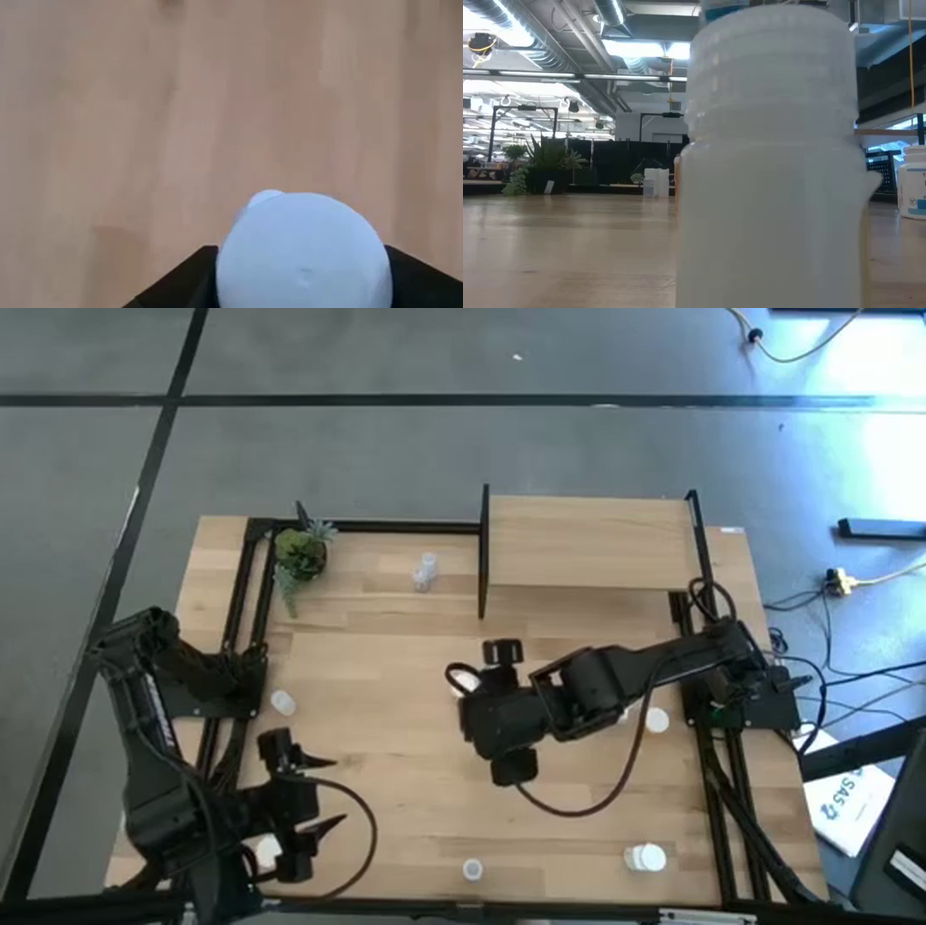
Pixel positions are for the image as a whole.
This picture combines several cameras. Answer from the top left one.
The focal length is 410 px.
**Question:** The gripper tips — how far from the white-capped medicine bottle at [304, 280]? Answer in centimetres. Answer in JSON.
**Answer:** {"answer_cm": 2.2}

